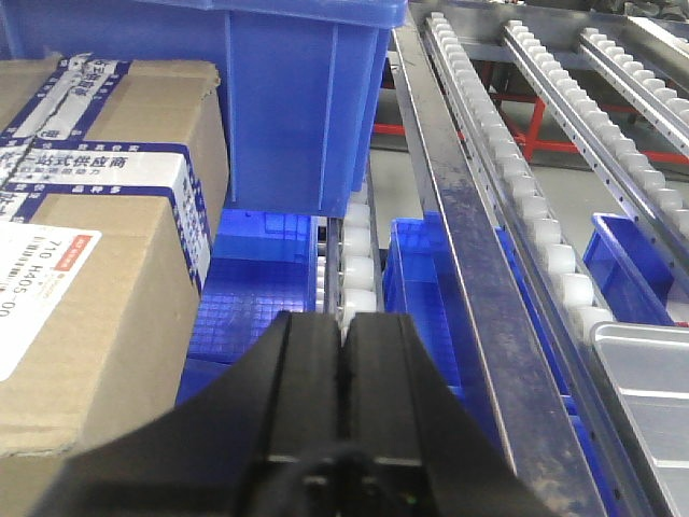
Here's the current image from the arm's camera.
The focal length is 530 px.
Judging by depth only, is point <225, 427> nearer to the viewer than the tray at <646, 372>? -> Yes
distance camera point <199, 236>
In metres, please. Digits only. -> 0.314
depth of point <297, 25>
In metres, please. Digits only. -> 0.317
So how far is point <225, 427> from point <238, 363>? In metres, please. Digits only. -> 0.021
How long would a straight line from point <215, 177> to the tray at <646, 372> be? In metres, please. Digits only. -> 0.299
How much farther from the camera is point <75, 291> than point <238, 363>? In metres, please. Digits only. -> 0.112
What's the camera depth reading for point <215, 177>? In metres, please. Digits only. -> 0.347
